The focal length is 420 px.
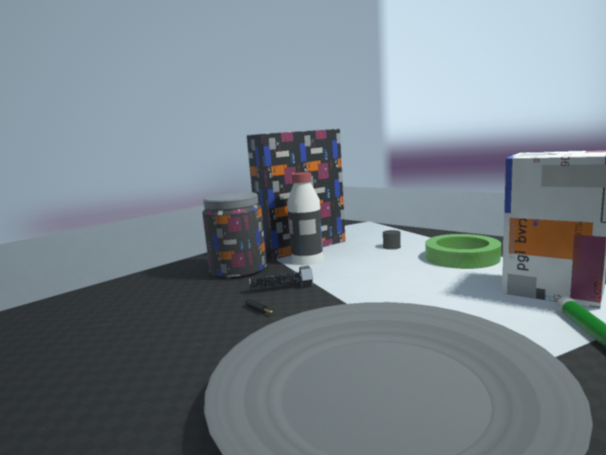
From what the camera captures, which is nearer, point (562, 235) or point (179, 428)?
point (179, 428)

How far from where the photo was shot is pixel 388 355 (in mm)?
373

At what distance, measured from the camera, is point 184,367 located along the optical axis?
38.8 centimetres

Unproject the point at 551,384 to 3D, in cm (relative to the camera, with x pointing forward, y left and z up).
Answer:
(29.5, -17.3, -11.0)

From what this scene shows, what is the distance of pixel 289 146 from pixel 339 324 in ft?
1.179

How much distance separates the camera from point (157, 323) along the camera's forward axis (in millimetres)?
489

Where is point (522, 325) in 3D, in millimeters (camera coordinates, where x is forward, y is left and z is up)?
(418, -217, -97)

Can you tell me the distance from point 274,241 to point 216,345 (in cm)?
29.3

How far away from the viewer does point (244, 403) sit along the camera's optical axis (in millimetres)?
305

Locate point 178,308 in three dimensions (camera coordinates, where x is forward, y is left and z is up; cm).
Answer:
(53.0, 15.5, -10.0)

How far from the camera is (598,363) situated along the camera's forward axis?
34.6cm

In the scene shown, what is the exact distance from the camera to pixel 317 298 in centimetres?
52.7

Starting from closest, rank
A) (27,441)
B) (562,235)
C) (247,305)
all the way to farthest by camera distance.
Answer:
1. (27,441)
2. (562,235)
3. (247,305)

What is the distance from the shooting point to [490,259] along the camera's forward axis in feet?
1.946

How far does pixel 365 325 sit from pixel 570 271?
0.757ft

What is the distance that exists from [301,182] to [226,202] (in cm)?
12.1

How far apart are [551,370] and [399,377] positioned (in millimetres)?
109

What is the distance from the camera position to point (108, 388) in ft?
1.194

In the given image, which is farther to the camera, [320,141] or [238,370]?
[320,141]

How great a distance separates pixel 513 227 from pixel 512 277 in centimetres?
5.9

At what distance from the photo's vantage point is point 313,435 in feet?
0.923

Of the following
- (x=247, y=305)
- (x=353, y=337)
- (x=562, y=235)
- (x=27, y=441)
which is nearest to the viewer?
(x=27, y=441)

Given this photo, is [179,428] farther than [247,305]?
No
